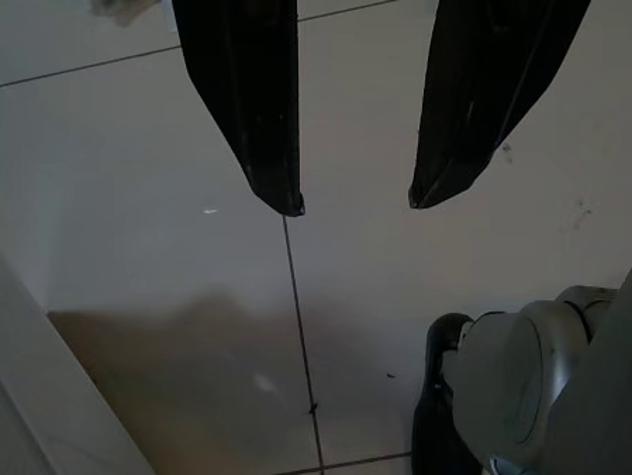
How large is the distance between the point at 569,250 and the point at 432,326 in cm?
17.4

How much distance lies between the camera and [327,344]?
2.005 feet

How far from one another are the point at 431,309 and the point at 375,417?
0.13m

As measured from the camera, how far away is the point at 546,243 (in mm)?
622

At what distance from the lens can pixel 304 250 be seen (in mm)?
648

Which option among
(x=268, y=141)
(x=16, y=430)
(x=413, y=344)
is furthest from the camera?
(x=413, y=344)

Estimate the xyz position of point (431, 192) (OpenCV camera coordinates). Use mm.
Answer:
(20, -8, 99)

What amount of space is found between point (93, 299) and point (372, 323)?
0.32 meters

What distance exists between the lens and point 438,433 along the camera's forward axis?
0.56 metres

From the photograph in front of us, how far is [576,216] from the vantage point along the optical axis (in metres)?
0.63

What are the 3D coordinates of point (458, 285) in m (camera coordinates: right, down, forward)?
(0.159, 0.054, 0.625)

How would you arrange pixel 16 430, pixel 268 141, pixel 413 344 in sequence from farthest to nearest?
pixel 413 344
pixel 16 430
pixel 268 141

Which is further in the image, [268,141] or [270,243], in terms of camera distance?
[270,243]

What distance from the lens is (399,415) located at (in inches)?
22.94

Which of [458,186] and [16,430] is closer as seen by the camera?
[458,186]

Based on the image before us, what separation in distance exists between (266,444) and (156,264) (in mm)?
241

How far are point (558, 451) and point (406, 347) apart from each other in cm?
39.5

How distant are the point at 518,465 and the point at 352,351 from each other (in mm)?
365

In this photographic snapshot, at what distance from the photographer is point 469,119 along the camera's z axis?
8.2cm

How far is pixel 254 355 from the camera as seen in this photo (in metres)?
0.61

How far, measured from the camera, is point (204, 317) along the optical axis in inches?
24.61

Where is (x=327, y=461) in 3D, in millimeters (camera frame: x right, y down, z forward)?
(12, 237, 578)
